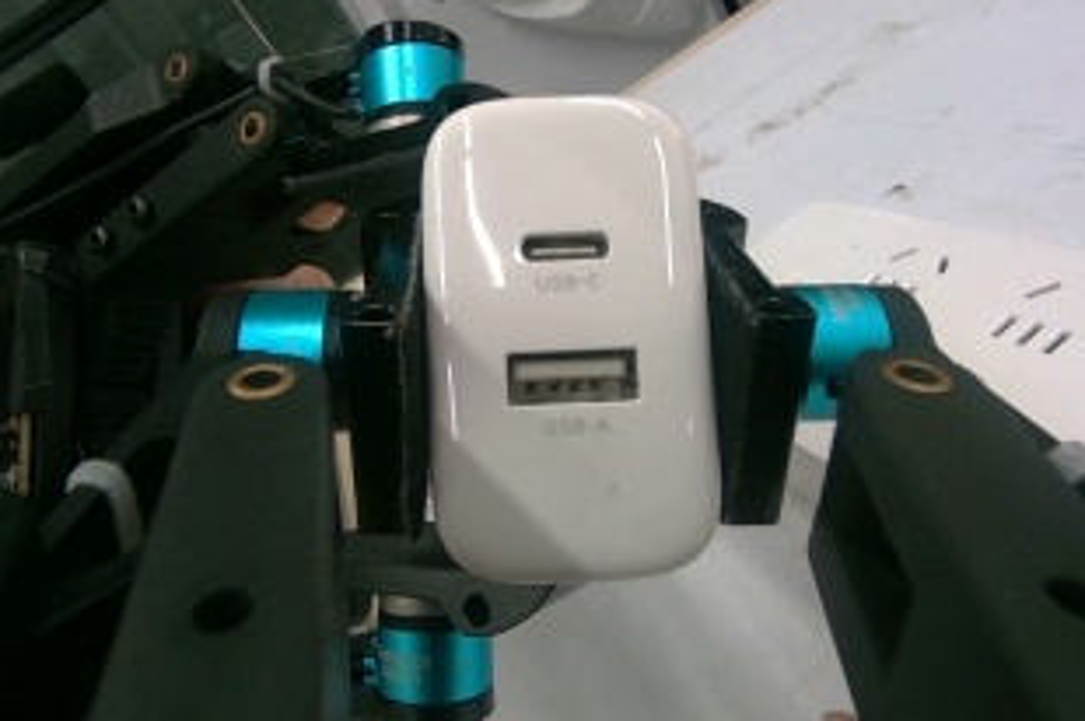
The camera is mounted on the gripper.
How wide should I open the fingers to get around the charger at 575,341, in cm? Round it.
3 cm
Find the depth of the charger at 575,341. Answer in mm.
84 mm
